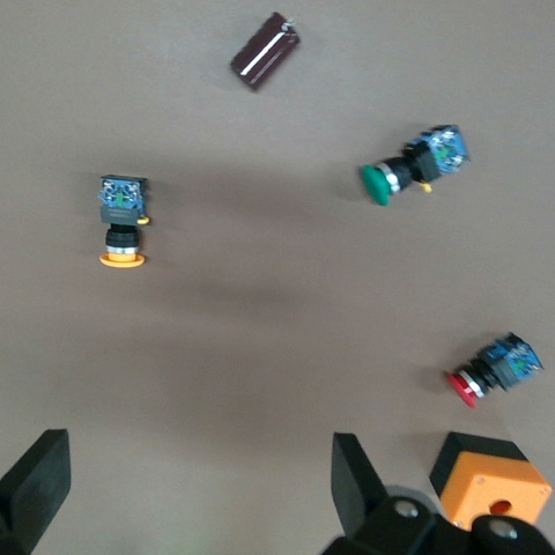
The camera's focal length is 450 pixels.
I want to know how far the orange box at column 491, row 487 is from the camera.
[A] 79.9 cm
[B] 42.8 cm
B
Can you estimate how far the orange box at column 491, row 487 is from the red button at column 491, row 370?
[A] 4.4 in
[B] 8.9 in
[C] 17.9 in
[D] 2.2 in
A
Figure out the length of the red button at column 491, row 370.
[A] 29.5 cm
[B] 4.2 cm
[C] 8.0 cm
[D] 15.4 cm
C
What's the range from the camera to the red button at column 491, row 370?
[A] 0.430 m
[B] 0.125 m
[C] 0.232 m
A
